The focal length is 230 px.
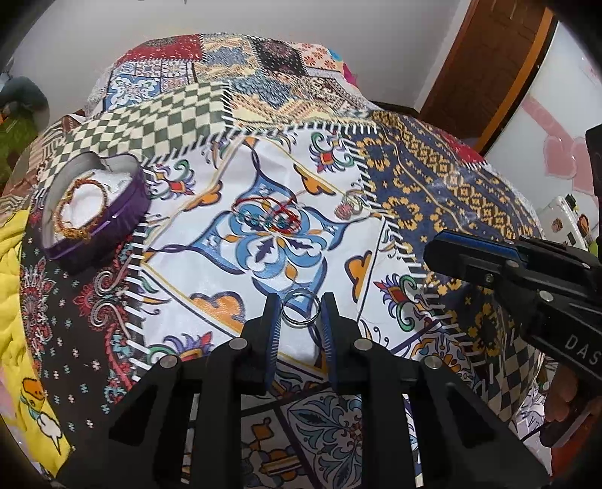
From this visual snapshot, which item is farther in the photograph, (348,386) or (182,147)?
(182,147)

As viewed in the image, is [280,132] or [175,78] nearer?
[280,132]

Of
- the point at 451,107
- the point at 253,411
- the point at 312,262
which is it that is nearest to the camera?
the point at 253,411

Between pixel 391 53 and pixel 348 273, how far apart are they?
1966 millimetres

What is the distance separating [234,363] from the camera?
0.069 metres

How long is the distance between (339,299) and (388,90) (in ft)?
6.990

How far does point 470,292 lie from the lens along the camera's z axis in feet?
0.472

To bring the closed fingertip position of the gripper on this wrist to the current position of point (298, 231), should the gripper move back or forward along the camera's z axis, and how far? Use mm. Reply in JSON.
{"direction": "forward", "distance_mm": 37}

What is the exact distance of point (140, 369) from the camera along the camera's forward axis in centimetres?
8.5

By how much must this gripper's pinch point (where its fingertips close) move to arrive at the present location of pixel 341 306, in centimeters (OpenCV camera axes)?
(2.4, 0.5, 0.7)

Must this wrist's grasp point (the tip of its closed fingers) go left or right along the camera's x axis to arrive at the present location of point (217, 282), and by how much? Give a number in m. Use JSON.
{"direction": "left", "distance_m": 0.050}

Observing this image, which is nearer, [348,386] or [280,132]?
[348,386]

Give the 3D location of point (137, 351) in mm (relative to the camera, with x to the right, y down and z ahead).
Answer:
(-88, 59, 91)

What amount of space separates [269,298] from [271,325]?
23 mm

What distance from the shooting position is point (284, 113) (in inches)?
8.89

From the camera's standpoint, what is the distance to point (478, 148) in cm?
90.0

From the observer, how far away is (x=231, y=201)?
0.166 metres

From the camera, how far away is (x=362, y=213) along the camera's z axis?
0.645ft

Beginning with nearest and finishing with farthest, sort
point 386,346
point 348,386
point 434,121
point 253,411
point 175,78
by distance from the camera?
point 348,386 → point 253,411 → point 386,346 → point 175,78 → point 434,121

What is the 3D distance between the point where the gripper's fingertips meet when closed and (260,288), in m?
0.026

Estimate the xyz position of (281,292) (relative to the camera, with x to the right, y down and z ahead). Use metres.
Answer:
(-0.012, 0.030, 0.137)

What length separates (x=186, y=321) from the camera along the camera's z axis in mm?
112

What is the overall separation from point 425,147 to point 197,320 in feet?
0.943

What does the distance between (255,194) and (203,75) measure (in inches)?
17.22

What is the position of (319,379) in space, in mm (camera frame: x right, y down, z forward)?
(9, 75, 111)

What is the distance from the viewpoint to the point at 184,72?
0.383m

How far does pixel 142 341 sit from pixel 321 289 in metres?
0.112
